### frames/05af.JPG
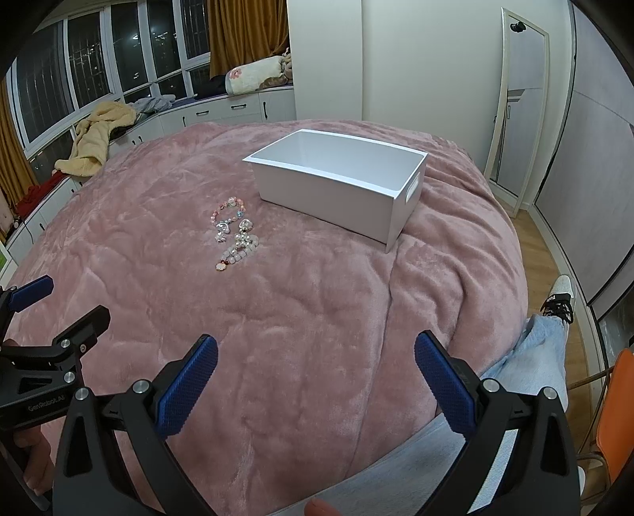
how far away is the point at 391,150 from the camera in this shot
40.5 centimetres
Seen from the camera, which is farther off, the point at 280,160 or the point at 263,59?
the point at 263,59
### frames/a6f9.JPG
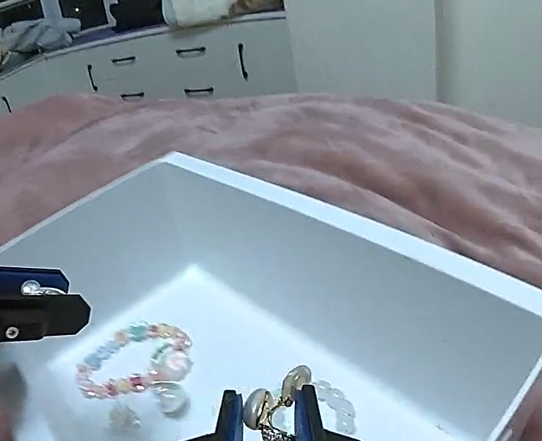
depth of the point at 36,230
27.9 centimetres
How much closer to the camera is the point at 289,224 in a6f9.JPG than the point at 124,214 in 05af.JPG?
21.6 centimetres
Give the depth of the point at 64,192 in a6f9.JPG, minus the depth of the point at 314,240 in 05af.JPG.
14.5 centimetres
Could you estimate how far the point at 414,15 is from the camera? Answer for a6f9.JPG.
96.5 centimetres
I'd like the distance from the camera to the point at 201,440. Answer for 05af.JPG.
20.4 centimetres
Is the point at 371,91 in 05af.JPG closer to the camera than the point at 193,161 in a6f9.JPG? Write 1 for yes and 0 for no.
0
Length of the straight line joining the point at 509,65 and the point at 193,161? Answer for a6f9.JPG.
101.7 centimetres
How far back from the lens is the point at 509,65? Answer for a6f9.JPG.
99.6 centimetres
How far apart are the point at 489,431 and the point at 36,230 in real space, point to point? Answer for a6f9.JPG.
30.0 centimetres
